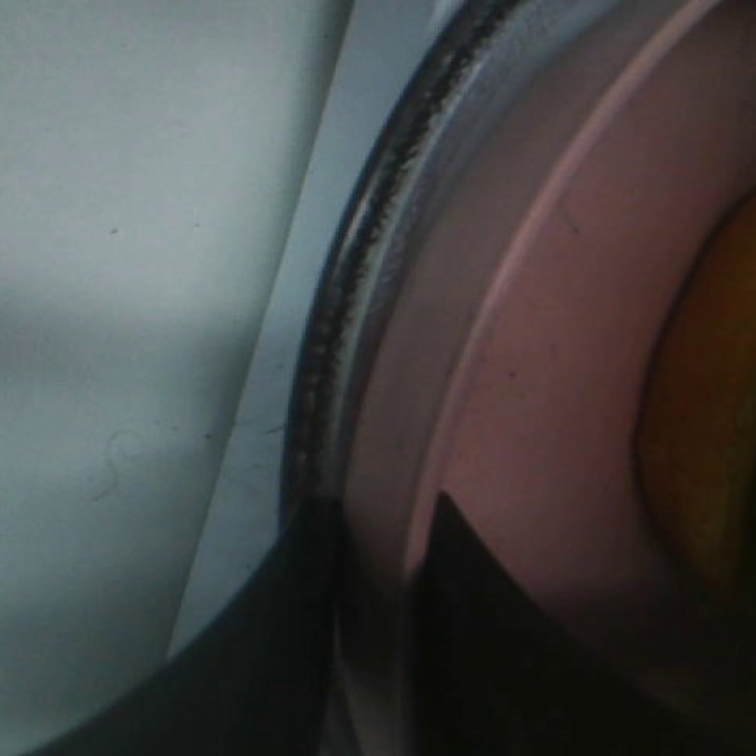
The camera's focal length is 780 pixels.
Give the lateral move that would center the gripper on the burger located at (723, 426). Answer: right 6.1 centimetres
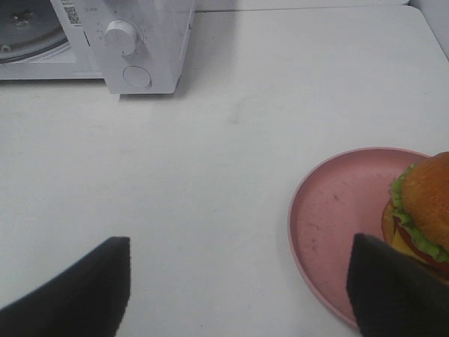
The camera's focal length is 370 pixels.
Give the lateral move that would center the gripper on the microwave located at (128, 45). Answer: left 12.4 centimetres
